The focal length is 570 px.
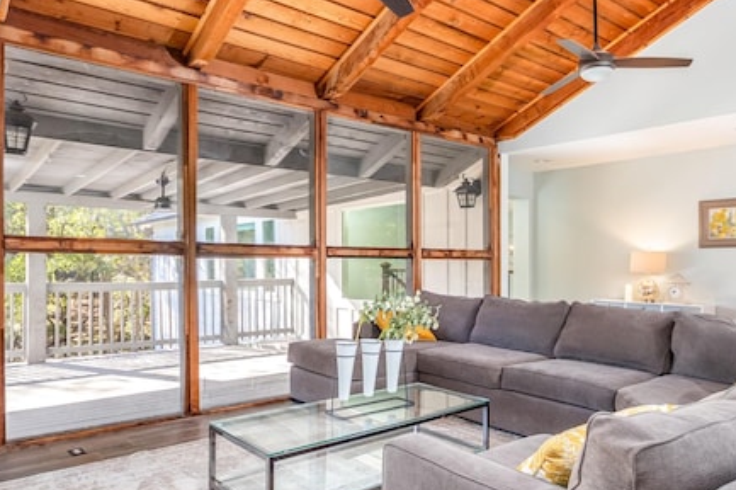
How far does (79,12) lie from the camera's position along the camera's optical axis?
13.0 feet

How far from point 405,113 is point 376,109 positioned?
0.41 meters

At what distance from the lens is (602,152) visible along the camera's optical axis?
6606mm

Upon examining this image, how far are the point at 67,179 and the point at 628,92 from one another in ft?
16.5

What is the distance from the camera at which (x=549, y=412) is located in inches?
136

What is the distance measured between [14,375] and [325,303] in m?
2.46

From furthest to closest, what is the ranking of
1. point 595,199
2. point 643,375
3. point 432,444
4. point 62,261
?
point 595,199 → point 62,261 → point 643,375 → point 432,444

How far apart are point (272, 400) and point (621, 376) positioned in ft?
9.10

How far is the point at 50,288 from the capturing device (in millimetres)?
4427

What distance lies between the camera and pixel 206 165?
462 cm

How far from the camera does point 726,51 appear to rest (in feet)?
16.3

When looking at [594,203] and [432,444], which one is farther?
[594,203]

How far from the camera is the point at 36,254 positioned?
12.9 feet

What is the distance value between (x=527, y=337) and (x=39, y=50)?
3926mm

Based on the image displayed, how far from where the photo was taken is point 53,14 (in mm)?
3919

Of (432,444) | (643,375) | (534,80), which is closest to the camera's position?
(432,444)

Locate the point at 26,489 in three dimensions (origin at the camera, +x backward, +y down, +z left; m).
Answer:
(-2.90, 1.24, 1.73)

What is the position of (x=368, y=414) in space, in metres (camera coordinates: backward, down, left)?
(-2.96, 0.89, 0.00)

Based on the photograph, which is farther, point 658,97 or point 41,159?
point 658,97

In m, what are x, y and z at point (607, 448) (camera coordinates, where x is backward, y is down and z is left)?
(-1.15, 0.43, -0.50)

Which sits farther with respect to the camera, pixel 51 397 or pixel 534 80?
pixel 534 80

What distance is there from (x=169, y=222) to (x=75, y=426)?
158 cm

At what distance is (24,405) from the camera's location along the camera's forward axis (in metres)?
4.28
